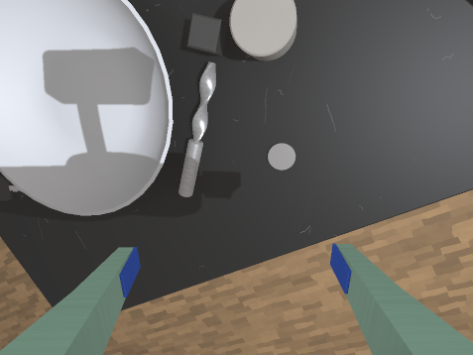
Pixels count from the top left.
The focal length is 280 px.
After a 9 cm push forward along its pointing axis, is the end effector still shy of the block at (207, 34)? yes
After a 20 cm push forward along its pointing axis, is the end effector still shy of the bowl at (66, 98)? no
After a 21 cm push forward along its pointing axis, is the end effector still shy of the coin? no
